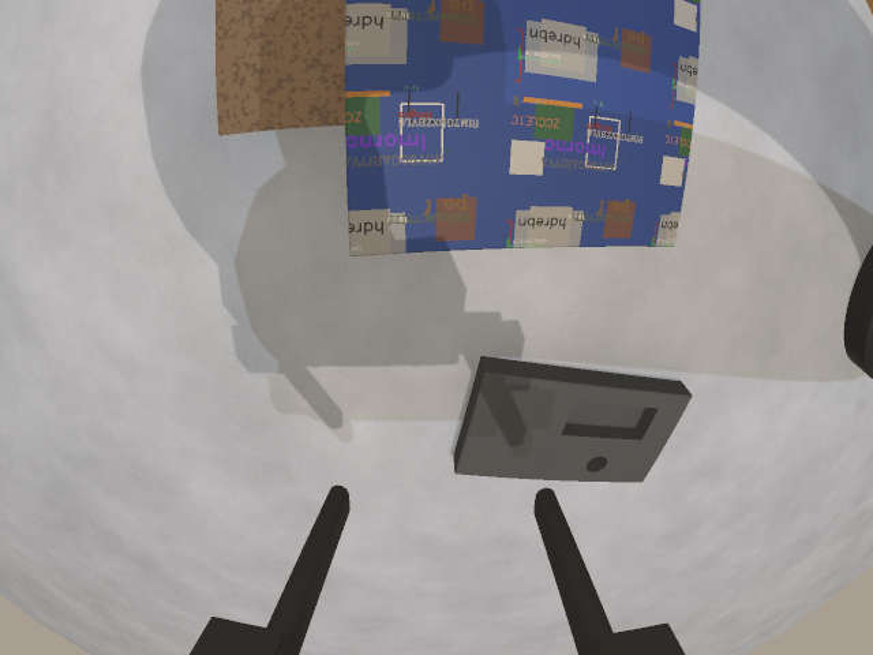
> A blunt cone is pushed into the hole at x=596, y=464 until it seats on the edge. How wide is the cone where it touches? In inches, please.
About 0.4 in
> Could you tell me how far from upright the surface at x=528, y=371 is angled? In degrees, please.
About 2 deg
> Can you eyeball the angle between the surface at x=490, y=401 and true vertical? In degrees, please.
About 90 deg
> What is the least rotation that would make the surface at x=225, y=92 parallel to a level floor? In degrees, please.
About 0 deg
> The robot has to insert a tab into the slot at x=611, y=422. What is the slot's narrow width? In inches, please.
About 0.6 in
